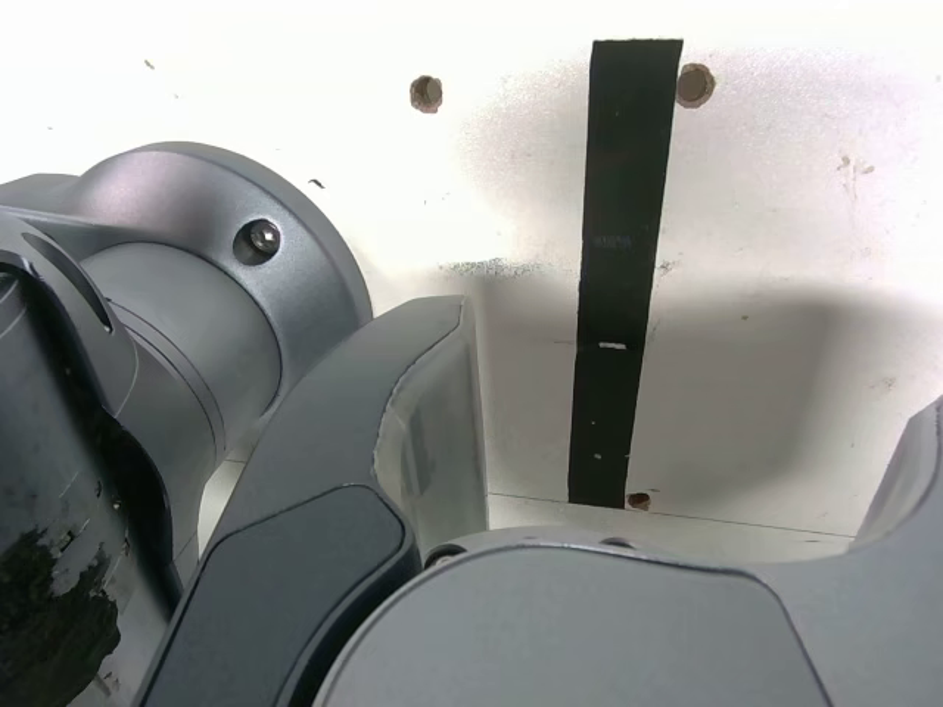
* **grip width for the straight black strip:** 20 mm
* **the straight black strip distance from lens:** 133 mm
